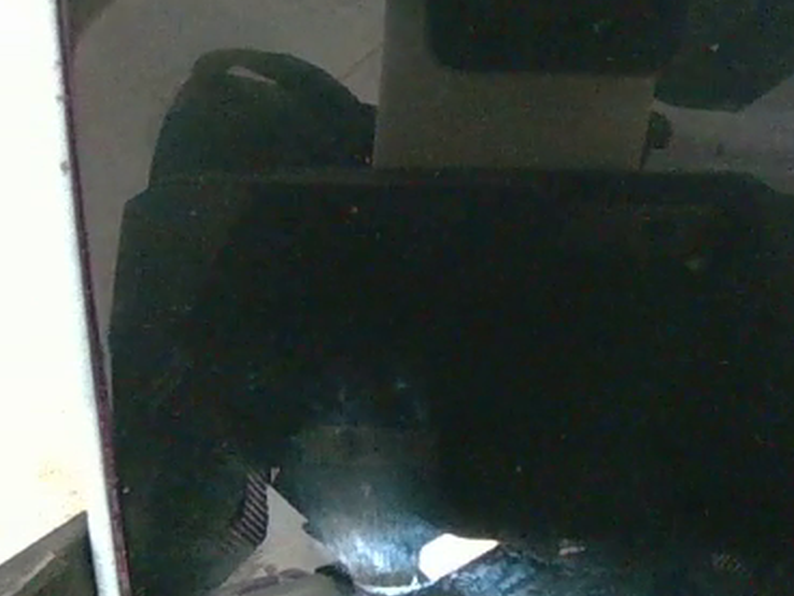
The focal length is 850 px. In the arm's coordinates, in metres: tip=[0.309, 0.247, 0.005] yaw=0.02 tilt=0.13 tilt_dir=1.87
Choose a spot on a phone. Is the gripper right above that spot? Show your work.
Phone: pixel (498, 117)
Where the gripper would land: (469, 549)
Gap right in the image ≈ 0.003 m
Gap up in the image ≈ 0.049 m
Image right, in the arm's axes = (cos(yaw), sin(yaw)) = (cos(0.02), sin(0.02)) = (1.000, 0.020)
Image up, in the arm's axes = (-sin(yaw), cos(yaw)) = (-0.020, 1.000)
Move = gap right * image right + gap up * image up = 0.003 * (1.000, 0.020) + 0.049 * (-0.020, 1.000) = (0.002, 0.049) m
Target = tip + move = (0.309, 0.247) + (0.002, 0.049) = (0.311, 0.296) m
Distance to move = sqrt(0.002^2 + 0.049^2) = 0.049 m
Lined up (within 0.02 m)? 0.049 >= 0.02, so no
